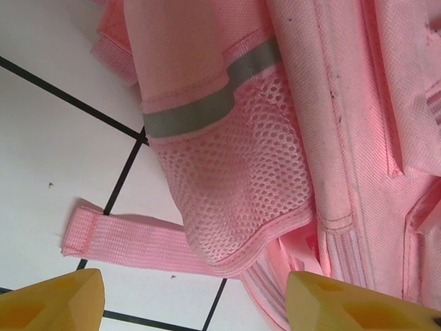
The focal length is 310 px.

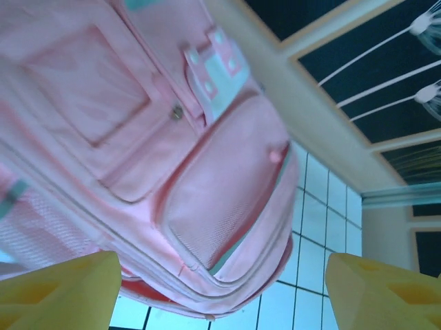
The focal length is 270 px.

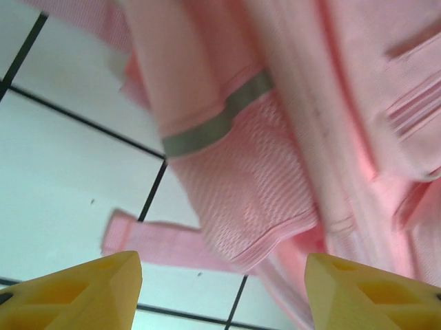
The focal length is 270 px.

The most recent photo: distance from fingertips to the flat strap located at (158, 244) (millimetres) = 107
